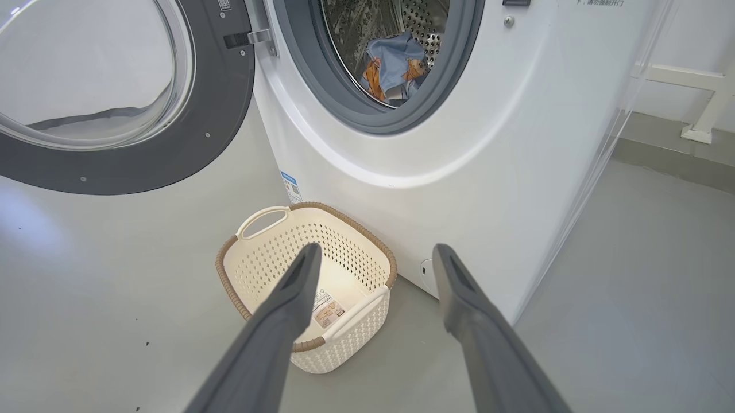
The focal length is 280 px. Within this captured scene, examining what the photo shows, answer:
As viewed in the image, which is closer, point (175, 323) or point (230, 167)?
point (175, 323)

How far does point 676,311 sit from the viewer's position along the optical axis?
45.4cm

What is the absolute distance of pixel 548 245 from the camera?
11.09 inches

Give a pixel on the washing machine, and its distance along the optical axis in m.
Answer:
[487, 144], 0.276 m

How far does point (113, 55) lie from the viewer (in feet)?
1.164

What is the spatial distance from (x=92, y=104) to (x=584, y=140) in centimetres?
56.5

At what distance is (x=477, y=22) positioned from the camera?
24.1 centimetres

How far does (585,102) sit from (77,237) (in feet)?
3.627

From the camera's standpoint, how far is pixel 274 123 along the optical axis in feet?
1.833

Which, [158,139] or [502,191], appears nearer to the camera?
[502,191]

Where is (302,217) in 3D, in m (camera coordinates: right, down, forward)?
(-0.125, 0.027, 0.562)

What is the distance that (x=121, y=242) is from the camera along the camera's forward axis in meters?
0.716

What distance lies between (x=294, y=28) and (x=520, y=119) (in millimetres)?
348

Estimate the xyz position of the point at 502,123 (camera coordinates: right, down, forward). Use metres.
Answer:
(0.125, -0.074, 0.257)

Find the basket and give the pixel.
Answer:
(259, 258)

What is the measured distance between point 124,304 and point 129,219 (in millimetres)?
334

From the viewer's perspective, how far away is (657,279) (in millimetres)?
509

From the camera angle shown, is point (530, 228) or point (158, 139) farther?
point (158, 139)

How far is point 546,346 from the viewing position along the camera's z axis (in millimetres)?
430
